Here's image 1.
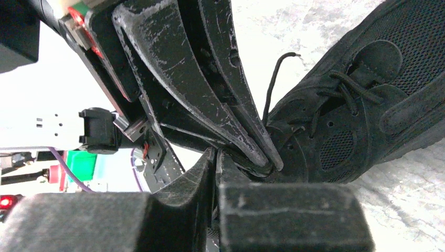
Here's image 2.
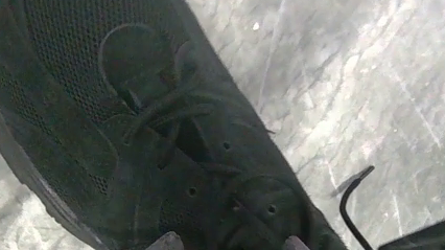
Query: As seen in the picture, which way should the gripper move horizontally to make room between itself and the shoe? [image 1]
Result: left
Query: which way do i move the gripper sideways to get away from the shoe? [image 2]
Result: right
